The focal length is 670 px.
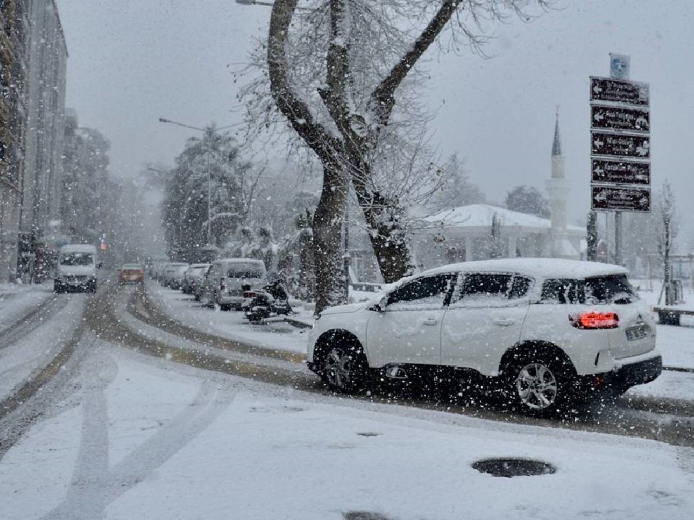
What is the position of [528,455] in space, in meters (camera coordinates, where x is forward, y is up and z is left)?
(5.40, -1.59, -1.47)

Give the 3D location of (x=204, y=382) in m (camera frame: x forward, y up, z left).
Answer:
(9.31, -1.71, 1.98)

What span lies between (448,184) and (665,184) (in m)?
18.9

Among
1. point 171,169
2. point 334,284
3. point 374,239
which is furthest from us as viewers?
point 171,169

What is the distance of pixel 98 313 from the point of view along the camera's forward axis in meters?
22.2

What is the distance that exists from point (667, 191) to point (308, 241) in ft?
54.7

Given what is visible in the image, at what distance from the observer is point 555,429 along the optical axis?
6.44 m

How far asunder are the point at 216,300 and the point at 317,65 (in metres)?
10.9

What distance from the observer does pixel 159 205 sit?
251ft

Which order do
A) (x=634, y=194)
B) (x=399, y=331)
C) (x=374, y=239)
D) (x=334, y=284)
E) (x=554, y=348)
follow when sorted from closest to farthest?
(x=554, y=348) → (x=399, y=331) → (x=634, y=194) → (x=374, y=239) → (x=334, y=284)

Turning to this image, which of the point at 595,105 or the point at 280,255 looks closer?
the point at 595,105

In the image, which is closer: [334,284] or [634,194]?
[634,194]

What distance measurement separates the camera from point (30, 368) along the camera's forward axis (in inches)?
415

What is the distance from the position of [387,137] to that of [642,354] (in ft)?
38.1

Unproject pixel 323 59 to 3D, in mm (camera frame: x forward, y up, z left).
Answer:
(17975, 5403, 631)

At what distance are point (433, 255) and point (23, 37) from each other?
34.7m

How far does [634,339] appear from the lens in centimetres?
696

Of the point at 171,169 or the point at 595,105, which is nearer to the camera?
the point at 595,105

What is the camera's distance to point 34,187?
56.9 m

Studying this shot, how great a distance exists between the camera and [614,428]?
6.49m

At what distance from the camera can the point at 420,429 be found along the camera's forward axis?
6365mm

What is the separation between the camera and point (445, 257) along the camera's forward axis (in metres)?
48.4

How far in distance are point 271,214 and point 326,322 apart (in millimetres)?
57754
